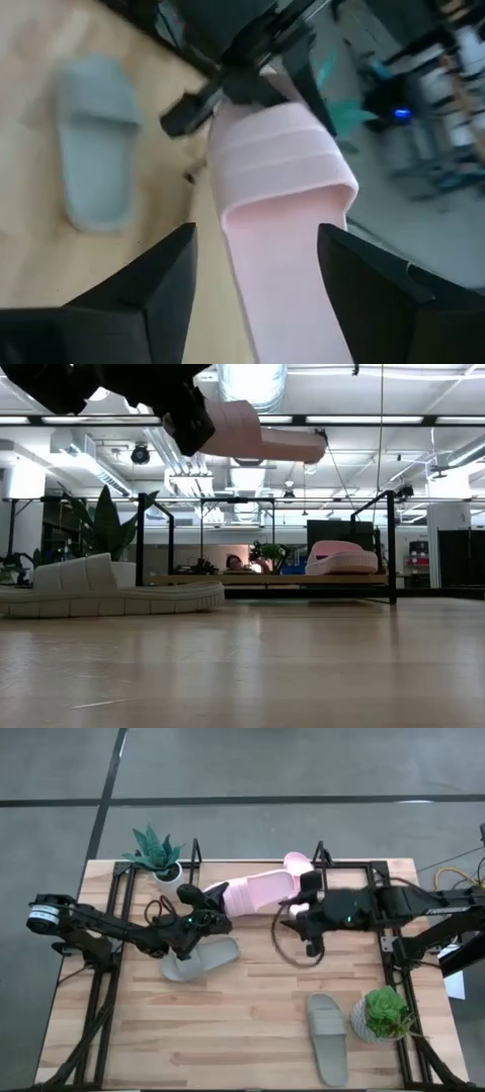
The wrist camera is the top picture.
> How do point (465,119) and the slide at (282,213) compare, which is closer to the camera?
The slide at (282,213).
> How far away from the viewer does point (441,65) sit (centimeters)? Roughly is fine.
Approximately 354 centimeters.
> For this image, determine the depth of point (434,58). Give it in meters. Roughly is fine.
Approximately 3.68 meters.
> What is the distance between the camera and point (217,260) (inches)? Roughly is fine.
Approximately 18 inches.
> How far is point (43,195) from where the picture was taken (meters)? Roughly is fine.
Approximately 0.38 meters.
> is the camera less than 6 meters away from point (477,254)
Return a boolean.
True
